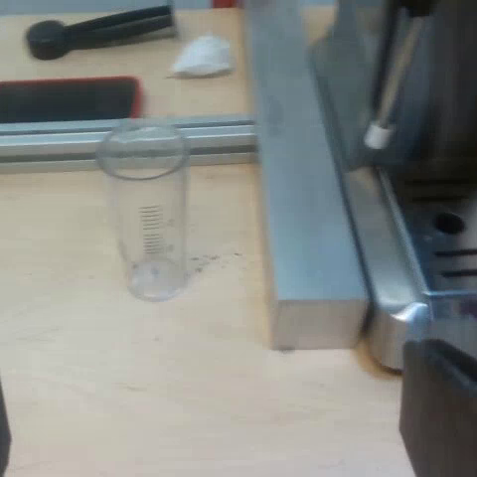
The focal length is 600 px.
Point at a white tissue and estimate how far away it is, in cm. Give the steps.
Pixel: (207, 57)
Edges: (178, 59), (229, 51)
Span in pixels = sqrt((229 - 178)^2 + (59 - 51)^2) = 52 px
Actual span: about 5.1 cm
Depth = focal length * actual span / span in pixels = 600 * 5.1 / 52 = 58.8 cm
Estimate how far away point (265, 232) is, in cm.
38.5
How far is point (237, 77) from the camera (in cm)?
58.7
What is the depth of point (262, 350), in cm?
37.5
